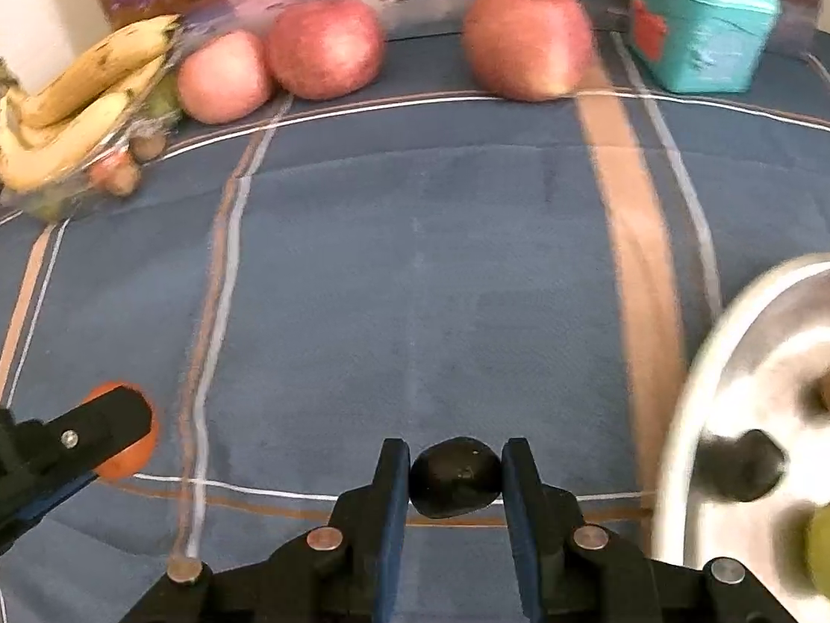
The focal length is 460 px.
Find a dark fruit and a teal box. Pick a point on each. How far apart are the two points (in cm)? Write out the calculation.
Dark fruit: pixel (454, 476), depth ≈ 11.0 cm
Teal box: pixel (699, 35), depth ≈ 19.0 cm
Gap in the image plane ≈ 24.7 cm
Depth gap = 19.0 - 11.0 = 8.0 cm
Total distance = √(gap in the image plane² + depth gap²) = √(24.7² + 8.0²) = 26.0 cm
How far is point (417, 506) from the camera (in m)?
0.116
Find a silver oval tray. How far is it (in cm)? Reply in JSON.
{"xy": [815, 311], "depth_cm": 15.9}
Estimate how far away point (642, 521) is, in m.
0.150
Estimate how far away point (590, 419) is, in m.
0.168
